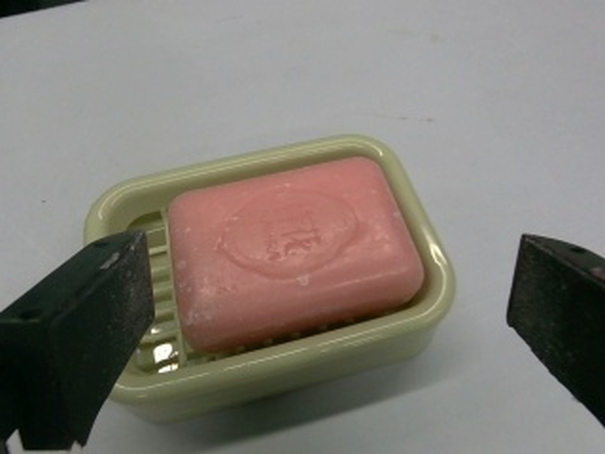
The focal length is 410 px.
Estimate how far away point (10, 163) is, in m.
0.21
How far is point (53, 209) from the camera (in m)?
0.19
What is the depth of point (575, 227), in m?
0.18
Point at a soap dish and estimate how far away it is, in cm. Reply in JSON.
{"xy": [178, 383], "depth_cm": 12.1}
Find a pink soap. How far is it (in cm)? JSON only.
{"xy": [295, 260], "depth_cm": 12.7}
